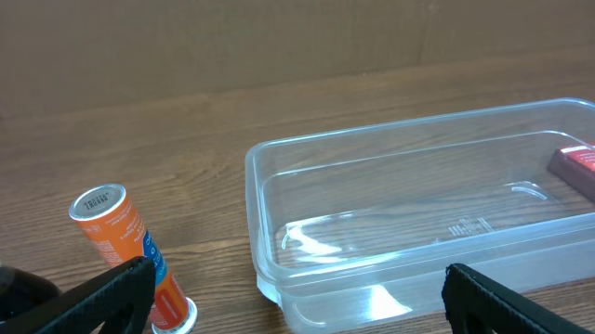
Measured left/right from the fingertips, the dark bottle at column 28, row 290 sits 17.2 cm to the left.
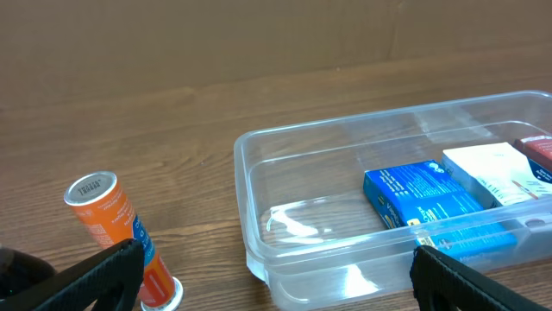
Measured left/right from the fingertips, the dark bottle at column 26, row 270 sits 17.2 cm to the left.
